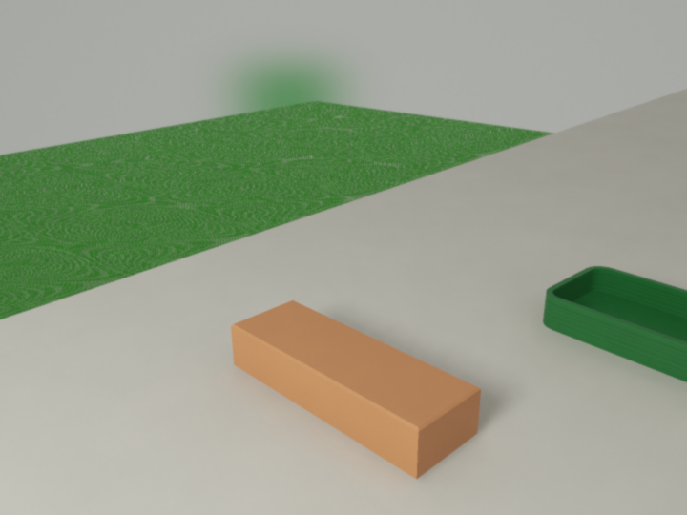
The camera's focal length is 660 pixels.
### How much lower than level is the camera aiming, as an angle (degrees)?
22°

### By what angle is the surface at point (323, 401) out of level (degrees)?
90°

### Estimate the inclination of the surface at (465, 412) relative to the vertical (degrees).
0°

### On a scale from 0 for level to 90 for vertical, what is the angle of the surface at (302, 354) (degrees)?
0°

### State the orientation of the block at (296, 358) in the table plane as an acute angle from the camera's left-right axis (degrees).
46°

